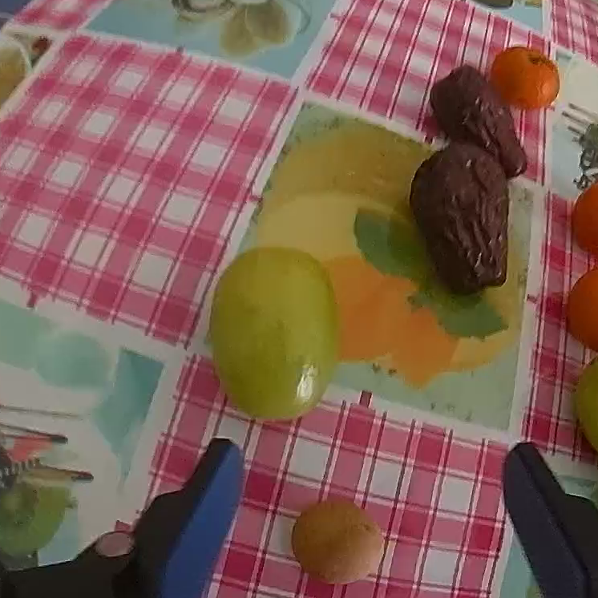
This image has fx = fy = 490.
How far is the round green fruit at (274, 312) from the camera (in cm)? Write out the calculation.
Real size ≈ 4.9 cm
Opposite edges: (274, 248), (274, 419)
Size in the image = 419 − 248 = 171 px
Distance = focal length × real size ÷ size in the image = 490 × 4.9 ÷ 171 = 14.0 cm
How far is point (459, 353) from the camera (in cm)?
18.3
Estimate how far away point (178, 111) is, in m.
0.183
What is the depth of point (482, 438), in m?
0.173
